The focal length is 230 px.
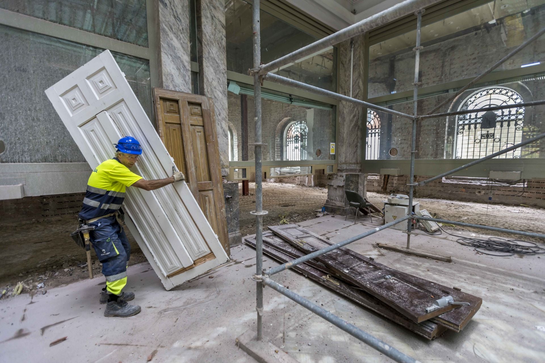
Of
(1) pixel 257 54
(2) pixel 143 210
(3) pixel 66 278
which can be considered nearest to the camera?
(1) pixel 257 54

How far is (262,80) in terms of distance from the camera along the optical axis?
165cm

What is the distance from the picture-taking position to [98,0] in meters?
2.88

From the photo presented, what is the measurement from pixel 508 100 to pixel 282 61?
34.7 ft

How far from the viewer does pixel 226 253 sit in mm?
2805

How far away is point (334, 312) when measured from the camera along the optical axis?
7.14ft

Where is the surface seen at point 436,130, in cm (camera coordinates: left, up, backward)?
(-369, 114, -515)

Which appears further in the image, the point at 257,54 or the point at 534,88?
the point at 534,88

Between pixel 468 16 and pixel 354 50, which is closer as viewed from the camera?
pixel 468 16

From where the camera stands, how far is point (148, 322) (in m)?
2.08

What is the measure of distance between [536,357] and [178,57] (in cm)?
477

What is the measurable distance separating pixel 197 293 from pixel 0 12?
11.6 ft

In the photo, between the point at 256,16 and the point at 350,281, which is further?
the point at 350,281

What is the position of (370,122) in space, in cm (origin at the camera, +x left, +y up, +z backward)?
(-251, 152, -586)

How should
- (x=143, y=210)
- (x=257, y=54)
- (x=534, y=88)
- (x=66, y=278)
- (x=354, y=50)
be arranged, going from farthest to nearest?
(x=354, y=50), (x=534, y=88), (x=66, y=278), (x=143, y=210), (x=257, y=54)

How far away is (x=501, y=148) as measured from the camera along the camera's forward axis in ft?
18.9

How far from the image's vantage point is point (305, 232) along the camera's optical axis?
13.2 feet

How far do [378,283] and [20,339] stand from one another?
3.21 m

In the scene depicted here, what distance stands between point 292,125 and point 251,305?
6.22 metres

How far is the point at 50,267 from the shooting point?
3199 millimetres

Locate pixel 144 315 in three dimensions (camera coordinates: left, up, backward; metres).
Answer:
(1.21, -1.27, -2.18)

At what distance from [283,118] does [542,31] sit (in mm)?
6242

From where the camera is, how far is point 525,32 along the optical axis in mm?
4023
